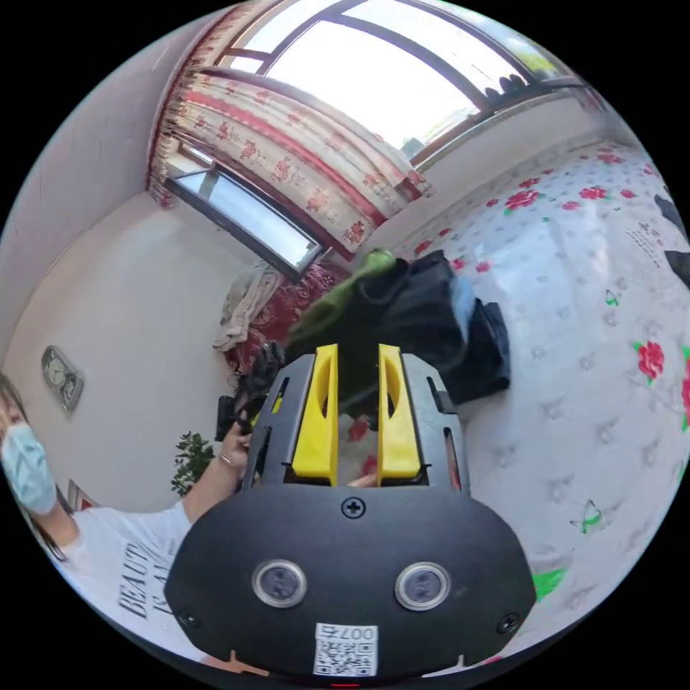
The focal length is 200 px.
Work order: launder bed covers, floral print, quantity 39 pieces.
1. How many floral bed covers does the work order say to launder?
The work order says to launder 39 pieces.
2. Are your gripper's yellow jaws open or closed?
Open
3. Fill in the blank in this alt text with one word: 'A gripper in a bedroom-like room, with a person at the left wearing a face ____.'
Mask
4. Is the point at 343,246 nearer than 120 centimetres to the camera or not? (yes/no)
No
5. If you measured straight from the point at 338,298 to the point at 180,321 with a ruler, what would you get in centimeters? No need to be exact. Reply in plain English.
That's roughly 192 centimetres.
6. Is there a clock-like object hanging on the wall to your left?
Yes, a clock-like object hangs on the wall at the left.
